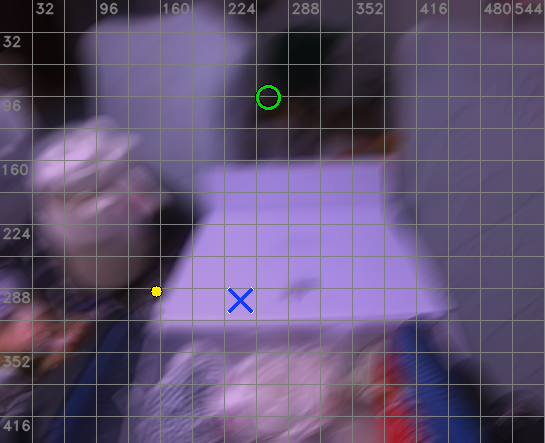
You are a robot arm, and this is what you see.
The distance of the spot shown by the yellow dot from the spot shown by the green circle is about 191.1 cm.
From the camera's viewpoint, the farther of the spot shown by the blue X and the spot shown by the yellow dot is the spot shown by the yellow dot.
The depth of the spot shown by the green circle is 218.2 cm.
